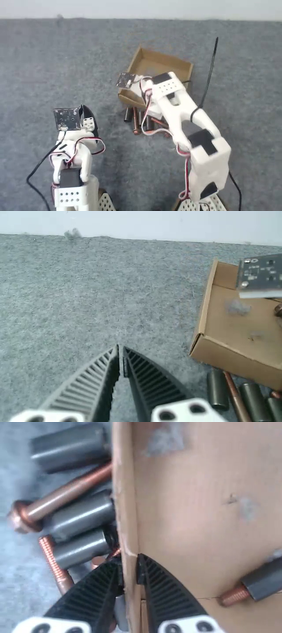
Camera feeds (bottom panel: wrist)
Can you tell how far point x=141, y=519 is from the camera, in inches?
Its depth is about 5.8 in.
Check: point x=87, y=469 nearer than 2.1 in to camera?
no
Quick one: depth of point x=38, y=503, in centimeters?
Roughly 12.8 cm.
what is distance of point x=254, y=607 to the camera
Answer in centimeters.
About 15.8 cm.
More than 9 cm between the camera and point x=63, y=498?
yes
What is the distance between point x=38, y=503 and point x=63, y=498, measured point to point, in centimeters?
The distance is about 1.6 cm.
